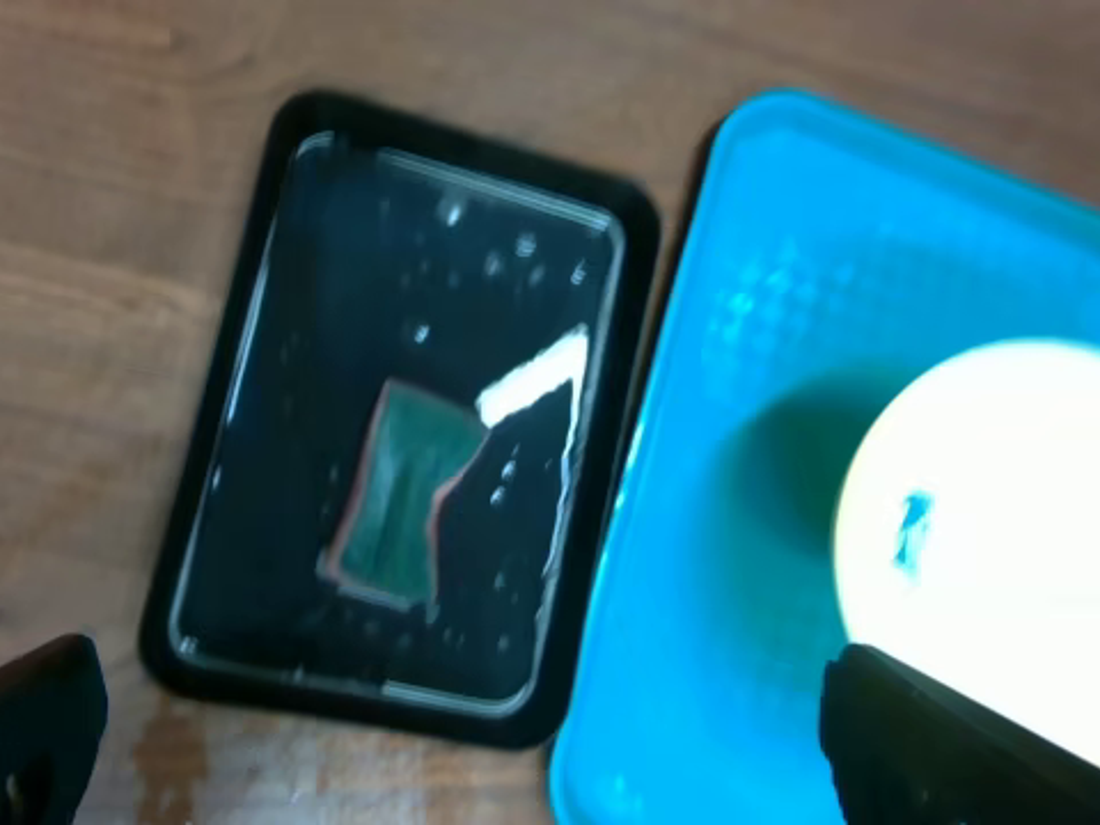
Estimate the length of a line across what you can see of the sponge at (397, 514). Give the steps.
Real span ~ 10.0 cm
Edge pixels: (368, 596), (440, 398)
Span in pixels = sqrt((440 - 368)**2 + (596 - 398)**2) = 211 px
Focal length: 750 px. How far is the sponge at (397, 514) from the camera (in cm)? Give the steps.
Depth = focal length * real span / span in pixels = 750 * 10.0 / 211 = 35.5 cm
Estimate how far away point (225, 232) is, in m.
0.357
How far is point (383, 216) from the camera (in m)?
0.365
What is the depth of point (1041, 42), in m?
0.453
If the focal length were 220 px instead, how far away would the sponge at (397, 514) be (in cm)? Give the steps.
Depth = focal length * real span / span in pixels = 220 * 10.0 / 211 = 10.4 cm
